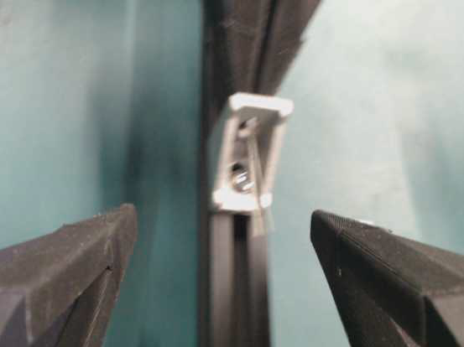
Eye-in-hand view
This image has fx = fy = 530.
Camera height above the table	191 mm
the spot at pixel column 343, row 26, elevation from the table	0 mm
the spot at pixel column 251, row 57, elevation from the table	67 mm
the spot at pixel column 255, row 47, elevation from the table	69 mm
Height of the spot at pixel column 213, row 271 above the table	34 mm
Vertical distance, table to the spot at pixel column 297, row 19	76 mm
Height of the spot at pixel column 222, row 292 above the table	34 mm
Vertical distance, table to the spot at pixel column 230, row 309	34 mm
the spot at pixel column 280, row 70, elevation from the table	65 mm
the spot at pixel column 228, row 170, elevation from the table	41 mm
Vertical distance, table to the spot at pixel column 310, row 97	0 mm
